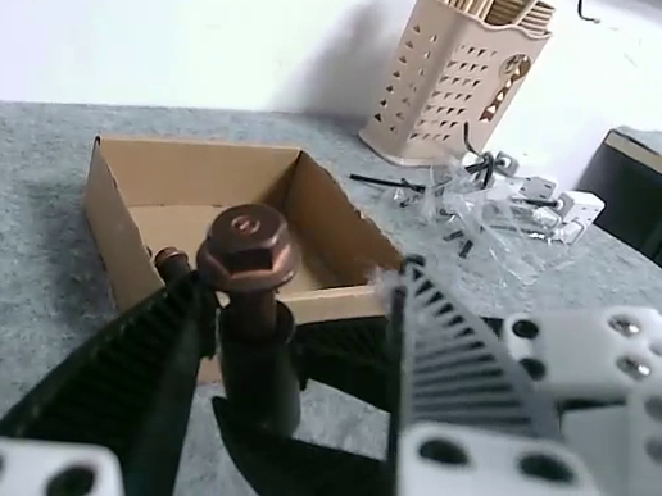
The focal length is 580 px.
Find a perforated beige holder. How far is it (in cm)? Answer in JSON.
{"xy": [463, 73], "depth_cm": 55.7}
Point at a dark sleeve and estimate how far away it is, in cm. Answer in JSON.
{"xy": [261, 376], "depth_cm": 12.3}
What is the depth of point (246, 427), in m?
0.126
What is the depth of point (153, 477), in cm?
8.5
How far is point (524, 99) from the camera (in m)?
0.853
